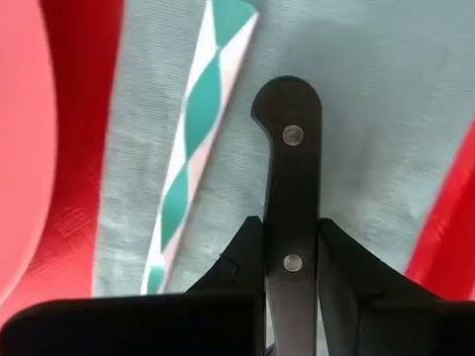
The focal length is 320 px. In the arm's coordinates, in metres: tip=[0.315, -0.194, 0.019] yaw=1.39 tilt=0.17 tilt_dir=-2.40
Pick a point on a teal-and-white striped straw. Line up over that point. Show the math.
Teal-and-white striped straw: at (200, 133)
Where the gripper would land: (300, 236)
Gap right in the image ≈ -0.036 m
Gap up in the image ≈ 0.033 m
Image right, in the arm's axes = (cos(yaw), sin(yaw)) = (cos(1.39), sin(1.39)) = (0.180, 0.984)
Image up, in the arm's axes = (-sin(yaw), cos(yaw)) = (-0.984, 0.180)
Move = gap right × image right + gap up × image up = -0.036 × (0.180, 0.984) + 0.033 × (-0.984, 0.180) = (-0.039, -0.029) m
New position = tip + move = (0.315, -0.194) + (-0.039, -0.029) = (0.276, -0.223) m
Distance to move = √((-0.039)² + (-0.029)²) = 0.049 m
Lined up before moving (within 0.02 m)? 0.049 ≥ 0.02, so no
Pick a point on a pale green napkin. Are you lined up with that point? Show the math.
Pale green napkin: at (387, 110)
Where the gripper would land: (300, 236)
Gap right in the image ≈ 0.028 m
Gap up in the image ≈ 0.042 m
Image right, in the arm's axes = (cos(yaw), sin(yaw)) = (cos(1.39), sin(1.39)) = (0.180, 0.984)
Image up, in the arm's axes = (-sin(yaw), cos(yaw)) = (-0.984, 0.180)
Move = gap right × image right + gap up × image up = 0.028 × (0.180, 0.984) + 0.042 × (-0.984, 0.180) = (-0.036, 0.035) m
New position = tip + move = (0.315, -0.194) + (-0.036, 0.035) = (0.279, -0.159) m
Distance to move = √((-0.036)² + 0.035²) = 0.050 m
Lined up (within 0.02 m)? 0.050 ≥ 0.02, so no
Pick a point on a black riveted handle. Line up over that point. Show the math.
Black riveted handle: at (288, 148)
Where the gripper would land: (300, 236)
Gap right in the image ≈ -0.004 m
Gap up in the image ≈ 0.030 m
Image right, in the arm's axes = (cos(yaw), sin(yaw)) = (cos(1.39), sin(1.39)) = (0.180, 0.984)
Image up, in the arm's axes = (-sin(yaw), cos(yaw)) = (-0.984, 0.180)
Move = gap right × image right + gap up × image up = -0.004 × (0.180, 0.984) + 0.030 × (-0.984, 0.180) = (-0.030, 0.001) m
New position = tip + move = (0.315, -0.194) + (-0.030, 0.001) = (0.285, -0.193) m
Distance to move = √((-0.030)² + 0.001²) = 0.030 m
Lined up before moving (within 0.02 m)? 0.030 ≥ 0.02, so no
